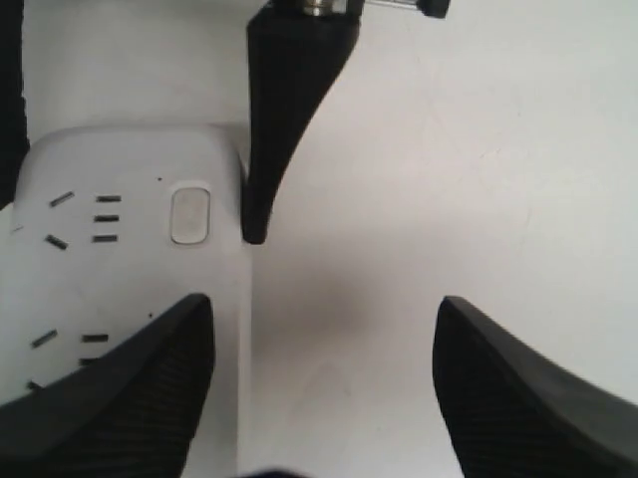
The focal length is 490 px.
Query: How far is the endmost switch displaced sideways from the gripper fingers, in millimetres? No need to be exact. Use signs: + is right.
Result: -41
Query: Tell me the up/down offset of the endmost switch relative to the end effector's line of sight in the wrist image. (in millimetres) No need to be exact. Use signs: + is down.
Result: -24
